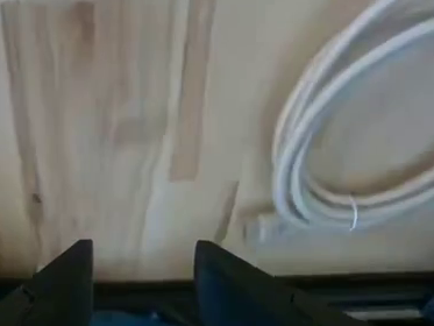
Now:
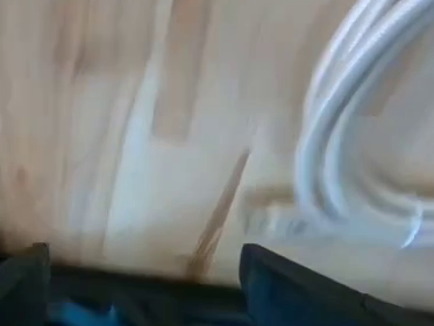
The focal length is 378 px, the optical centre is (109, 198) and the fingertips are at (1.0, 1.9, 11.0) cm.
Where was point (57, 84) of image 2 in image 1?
[102, 156]
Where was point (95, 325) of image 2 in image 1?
[140, 325]
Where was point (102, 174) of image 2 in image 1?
[136, 213]
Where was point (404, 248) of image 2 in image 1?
[352, 232]
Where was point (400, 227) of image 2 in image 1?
[346, 218]
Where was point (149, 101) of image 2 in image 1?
[167, 157]
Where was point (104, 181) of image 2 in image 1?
[137, 217]
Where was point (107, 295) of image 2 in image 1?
[147, 302]
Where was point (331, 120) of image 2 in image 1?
[291, 156]
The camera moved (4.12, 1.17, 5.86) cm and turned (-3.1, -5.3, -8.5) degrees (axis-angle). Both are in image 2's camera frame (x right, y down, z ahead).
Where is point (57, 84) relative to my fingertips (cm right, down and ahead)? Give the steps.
Same point in image 1: (102, 156)
Lens distortion: small
Without the rotation = (102, 156) rotated by (3.1, 5.3, 8.5) degrees = (145, 137)
Disparity in x = 145 - 57 = 88 px
Pixels from centre = 145 - 109 = 36 px
Depth = (focal length * move right - pixels from centre * move ahead) / disparity = (378 * 4.12 - 36 * 5.86) / 88 = (1557.36 - 210.96) / 88 = 1346.4 / 88 = 15.3 cm
Right of the camera = (x - centre x) * depth / focal length = (57 - 109) * 15.3 / 378 = -2.1 cm
Down from the camera = (y - centre y) * depth / focal length = (84 - 198) * 15.3 / 378 = -4.6 cm
Offset = (right, down, depth) - fingertips = (-2.1, -4.6, 15.3) - (1.0, 1.9, 11.0) = (-3.1, -6.5, 4.3) cm
Between the fingers? no
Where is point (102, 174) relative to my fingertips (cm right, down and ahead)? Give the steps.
Same point in image 1: (136, 213)
Lens distortion: small
Without the rotation = (136, 213) rotated by (3.1, 5.3, 8.5) degrees = (170, 199)
Disparity in x = 170 - 102 = 68 px
Pixels from centre = 170 - 109 = 61 px
Depth = (focal length * move right - pixels from centre * move ahead) / disparity = (378 * 4.12 - 61 * 5.86) / 68 = (1557.36 - 357.46) / 68 = 1199.9 / 68 = 17.6 cm
Right of the camera = (x - centre x) * depth / focal length = (102 - 109) * 17.6 / 378 = -0.3 cm
Down from the camera = (y - centre y) * depth / focal length = (174 - 198) * 17.6 / 378 = -1.1 cm
Offset = (right, down, depth) - fingertips = (-0.3, -1.1, 17.6) - (1.0, 1.9, 11.0) = (-1.3, -3.0, 6.6) cm
Between the fingers? no
